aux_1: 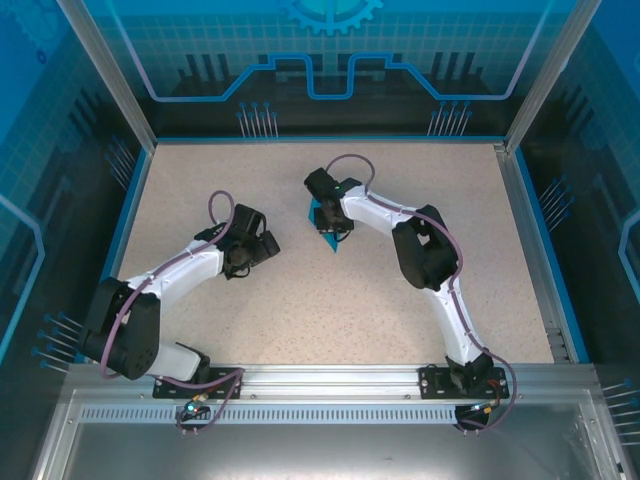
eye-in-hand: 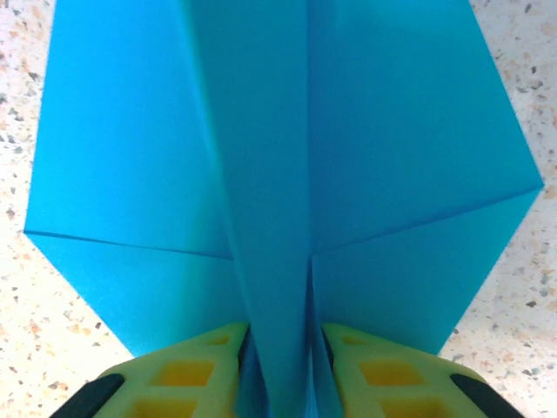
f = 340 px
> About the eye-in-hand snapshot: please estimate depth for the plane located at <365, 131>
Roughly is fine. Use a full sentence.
Seen from the camera, the plane located at <365, 131> lies at a depth of 85 mm.
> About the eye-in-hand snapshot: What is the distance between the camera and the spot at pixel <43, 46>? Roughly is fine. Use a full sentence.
The spot at pixel <43, 46> lies at roughly 89 mm from the camera.
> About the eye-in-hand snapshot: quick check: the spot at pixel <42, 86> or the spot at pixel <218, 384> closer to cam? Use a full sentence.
Between the spot at pixel <218, 384> and the spot at pixel <42, 86>, the nearer to the camera turns out to be the spot at pixel <218, 384>.
